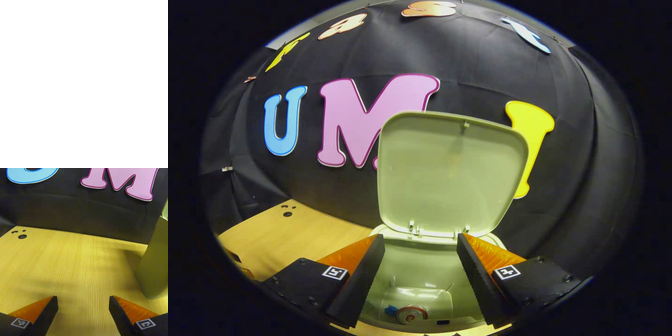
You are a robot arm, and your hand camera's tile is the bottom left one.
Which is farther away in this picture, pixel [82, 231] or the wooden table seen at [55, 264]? pixel [82, 231]
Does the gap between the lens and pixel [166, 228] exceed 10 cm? yes
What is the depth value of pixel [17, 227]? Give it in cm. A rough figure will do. 65 cm
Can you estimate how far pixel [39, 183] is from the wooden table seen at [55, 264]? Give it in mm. 441 mm
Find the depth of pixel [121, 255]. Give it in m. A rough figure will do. 0.56 m
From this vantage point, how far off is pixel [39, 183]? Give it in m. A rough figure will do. 0.39 m
